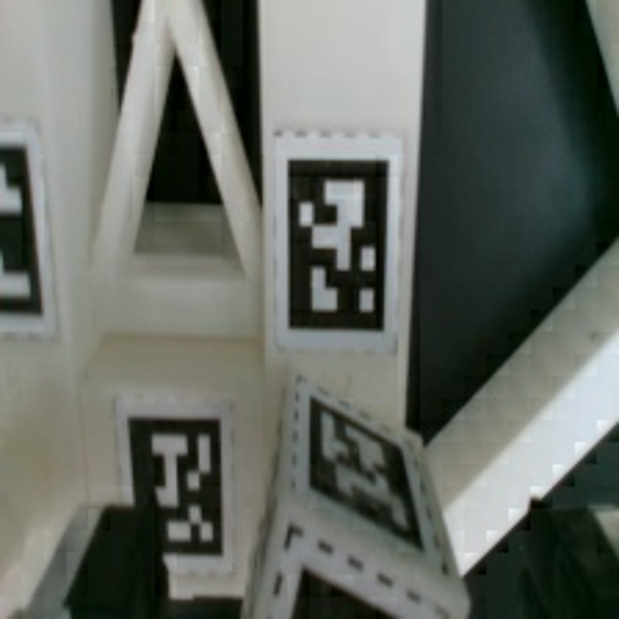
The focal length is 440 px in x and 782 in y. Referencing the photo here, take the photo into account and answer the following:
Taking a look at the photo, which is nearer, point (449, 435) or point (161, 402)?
point (161, 402)

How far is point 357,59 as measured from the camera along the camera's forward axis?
85mm

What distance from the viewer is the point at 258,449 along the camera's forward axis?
0.335 ft

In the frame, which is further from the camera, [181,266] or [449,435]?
[449,435]

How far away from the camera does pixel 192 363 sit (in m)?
0.103

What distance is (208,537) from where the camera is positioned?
10.6cm

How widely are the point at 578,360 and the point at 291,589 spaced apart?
0.483ft

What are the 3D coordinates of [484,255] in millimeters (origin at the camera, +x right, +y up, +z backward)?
(73, 12, -186)

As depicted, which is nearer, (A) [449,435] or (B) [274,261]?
(B) [274,261]

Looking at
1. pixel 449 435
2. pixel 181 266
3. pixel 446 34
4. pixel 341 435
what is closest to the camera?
pixel 341 435

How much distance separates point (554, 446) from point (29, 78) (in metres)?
0.181

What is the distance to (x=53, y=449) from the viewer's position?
0.102 metres

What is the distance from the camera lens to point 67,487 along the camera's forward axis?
4.07 inches

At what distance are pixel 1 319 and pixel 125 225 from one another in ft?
0.093

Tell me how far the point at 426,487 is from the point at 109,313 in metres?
0.077

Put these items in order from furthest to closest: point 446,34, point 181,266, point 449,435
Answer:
point 449,435, point 446,34, point 181,266

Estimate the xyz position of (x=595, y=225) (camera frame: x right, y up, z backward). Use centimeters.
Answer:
(11.8, 1.9, -18.3)

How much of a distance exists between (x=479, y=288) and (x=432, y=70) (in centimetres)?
5.6

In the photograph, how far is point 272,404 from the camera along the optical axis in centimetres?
10.0

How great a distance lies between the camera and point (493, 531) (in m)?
0.178

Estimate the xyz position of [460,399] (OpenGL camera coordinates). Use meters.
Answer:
(0.066, -0.024, -0.198)

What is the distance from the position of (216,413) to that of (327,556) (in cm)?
4.1

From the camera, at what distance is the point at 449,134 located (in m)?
0.177
